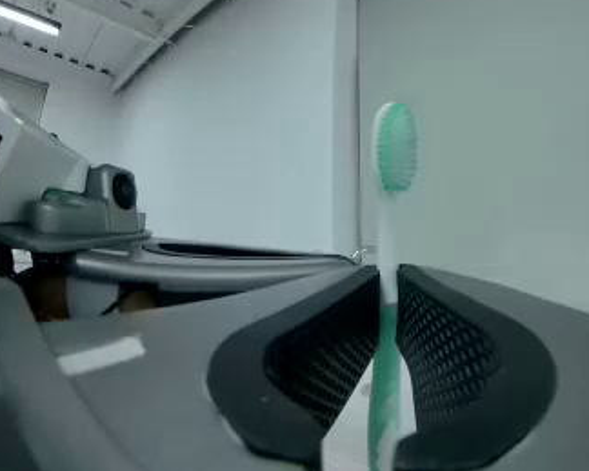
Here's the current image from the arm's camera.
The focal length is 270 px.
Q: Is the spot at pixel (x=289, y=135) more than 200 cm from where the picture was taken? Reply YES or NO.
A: NO.
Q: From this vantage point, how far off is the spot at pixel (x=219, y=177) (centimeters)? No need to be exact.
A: Approx. 175 cm.
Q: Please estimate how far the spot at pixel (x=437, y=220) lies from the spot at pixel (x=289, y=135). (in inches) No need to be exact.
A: Approx. 30 in.
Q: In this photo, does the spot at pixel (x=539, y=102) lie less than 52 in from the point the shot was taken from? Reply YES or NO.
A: YES.
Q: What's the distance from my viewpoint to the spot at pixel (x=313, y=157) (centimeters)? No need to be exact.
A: Approx. 116 cm.
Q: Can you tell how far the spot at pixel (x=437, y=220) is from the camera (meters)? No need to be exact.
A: Approx. 0.97 m.
